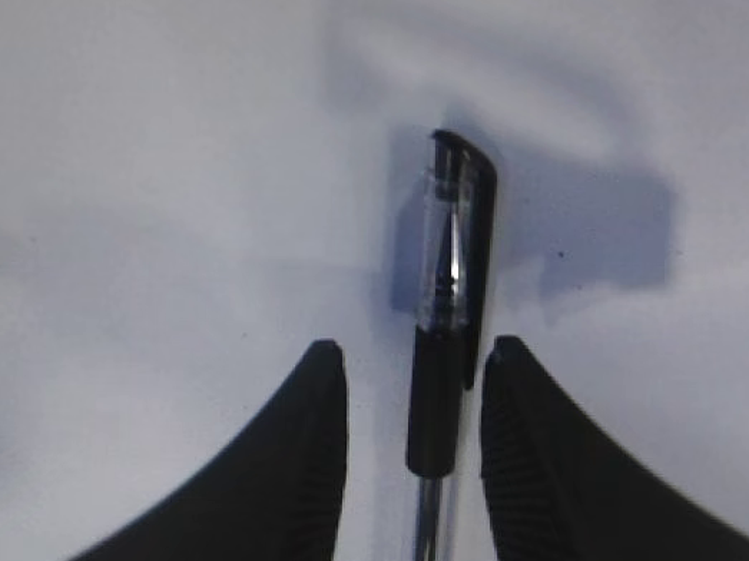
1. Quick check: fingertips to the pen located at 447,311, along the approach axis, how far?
1.4 cm
